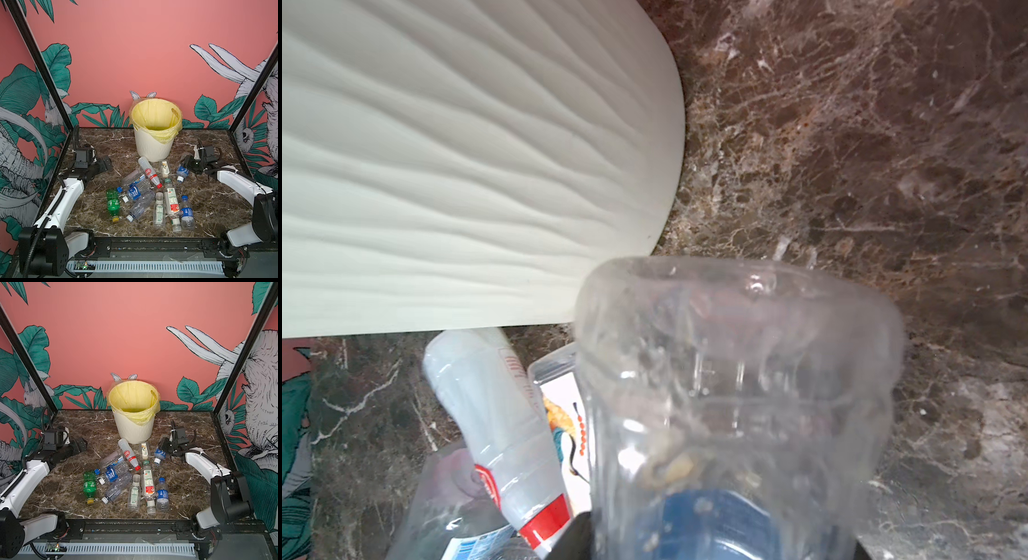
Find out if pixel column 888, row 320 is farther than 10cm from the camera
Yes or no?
Yes
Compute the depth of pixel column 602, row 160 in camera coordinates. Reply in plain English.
From the lens, pixel column 602, row 160 is about 18.9cm away.
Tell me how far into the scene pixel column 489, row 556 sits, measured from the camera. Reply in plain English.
As far as I can tell, pixel column 489, row 556 is 25.5cm from the camera.
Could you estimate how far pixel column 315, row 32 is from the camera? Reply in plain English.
The z-distance from the camera to pixel column 315, row 32 is 10.9cm.
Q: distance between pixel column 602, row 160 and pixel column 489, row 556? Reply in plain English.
From pixel column 602, row 160 to pixel column 489, row 556 it is 24.6cm.
